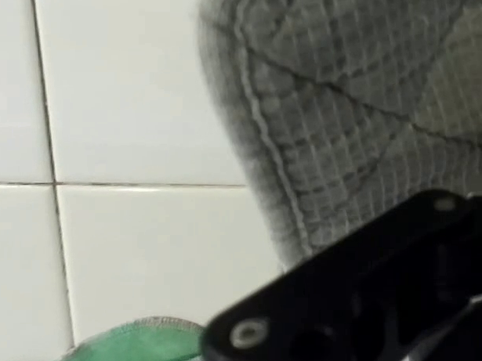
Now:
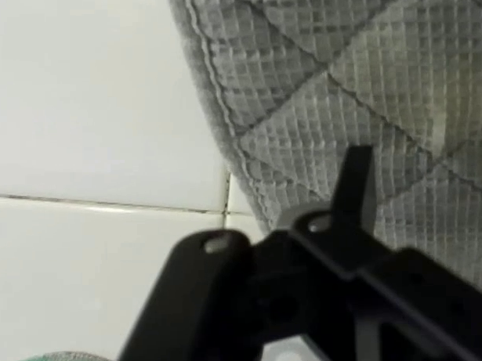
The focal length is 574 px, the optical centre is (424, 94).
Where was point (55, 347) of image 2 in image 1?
[143, 313]
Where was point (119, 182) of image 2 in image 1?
[188, 165]
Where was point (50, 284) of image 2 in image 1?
[134, 259]
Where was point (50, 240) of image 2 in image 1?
[131, 220]
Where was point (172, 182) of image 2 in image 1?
[236, 162]
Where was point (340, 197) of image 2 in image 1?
on the gripper
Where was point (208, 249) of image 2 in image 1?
on the gripper
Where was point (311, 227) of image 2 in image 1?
on the gripper
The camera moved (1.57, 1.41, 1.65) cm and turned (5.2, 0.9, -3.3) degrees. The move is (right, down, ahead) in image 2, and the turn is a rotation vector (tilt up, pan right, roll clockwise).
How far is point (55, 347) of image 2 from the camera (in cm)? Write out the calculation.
In image 1: (143, 313)
Lens distortion: small
Corrected for the turn = (143, 313) rotated by (-5.2, -0.9, 3.3) degrees = (106, 359)
Shift in x = 106 - 55 = 51 px
Pixels from centre = 106 - 424 = -318 px
Depth = (focal length * move right - pixels from centre * move ahead) / shift = (574 * 1.57 - (-318) * 1.65) / 51 = (901.18 - (-524.7)) / 51 = 1425.88 / 51 = 28.0 cm
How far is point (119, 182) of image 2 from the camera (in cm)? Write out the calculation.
In image 1: (188, 165)
Lens distortion: small
Corrected for the turn = (188, 165) rotated by (-5.2, -0.9, 3.3) degrees = (169, 205)
Shift in x = 169 - 119 = 50 px
Pixels from centre = 169 - 424 = -255 px
Depth = (focal length * move right - pixels from centre * move ahead) / shift = (574 * 1.57 - (-255) * 1.65) / 50 = (901.18 - (-420.75)) / 50 = 1321.93 / 50 = 26.4 cm
